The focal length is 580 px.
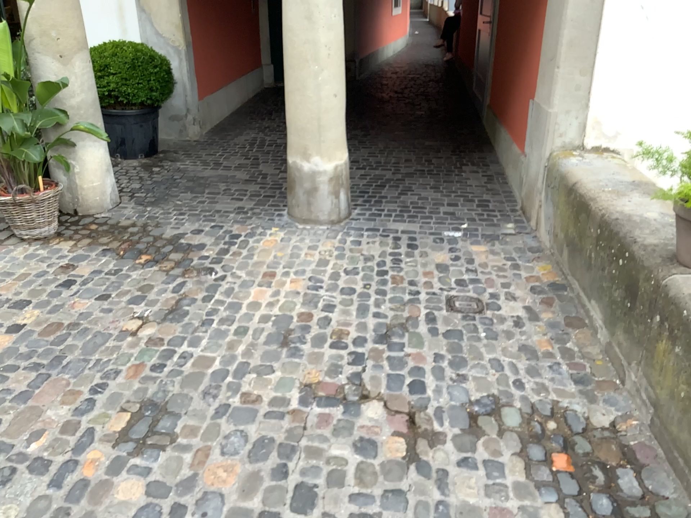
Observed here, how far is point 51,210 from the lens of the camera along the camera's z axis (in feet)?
12.1

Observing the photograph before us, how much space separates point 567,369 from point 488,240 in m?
1.37

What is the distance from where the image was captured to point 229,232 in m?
3.86

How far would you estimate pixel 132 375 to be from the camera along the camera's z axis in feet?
8.09

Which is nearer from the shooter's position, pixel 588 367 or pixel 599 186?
pixel 588 367

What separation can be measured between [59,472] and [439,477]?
1301 millimetres

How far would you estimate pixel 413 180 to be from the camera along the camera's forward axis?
4719 mm

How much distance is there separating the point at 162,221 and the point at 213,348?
1.67 m

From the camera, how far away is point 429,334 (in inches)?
110

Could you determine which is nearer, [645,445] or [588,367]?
[645,445]

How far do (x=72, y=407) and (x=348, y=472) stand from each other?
1.12m

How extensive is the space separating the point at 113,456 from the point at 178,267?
1515 mm

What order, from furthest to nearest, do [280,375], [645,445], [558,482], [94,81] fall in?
[94,81] > [280,375] > [645,445] > [558,482]

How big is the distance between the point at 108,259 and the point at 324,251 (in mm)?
1308

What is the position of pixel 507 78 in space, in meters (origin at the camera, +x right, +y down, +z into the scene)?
(1.40, -1.52, 4.84)

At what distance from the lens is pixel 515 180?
4.37 m

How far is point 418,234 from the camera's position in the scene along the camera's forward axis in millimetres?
3834

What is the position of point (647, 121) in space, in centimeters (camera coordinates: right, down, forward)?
(184, -82, 345)

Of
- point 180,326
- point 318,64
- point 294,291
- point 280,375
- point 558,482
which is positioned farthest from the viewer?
point 318,64

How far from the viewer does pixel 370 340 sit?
2.74 metres

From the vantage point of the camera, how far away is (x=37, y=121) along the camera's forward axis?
3705 millimetres

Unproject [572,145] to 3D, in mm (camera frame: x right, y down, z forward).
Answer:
(1420, -694, 3531)

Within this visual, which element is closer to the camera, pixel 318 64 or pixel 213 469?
pixel 213 469
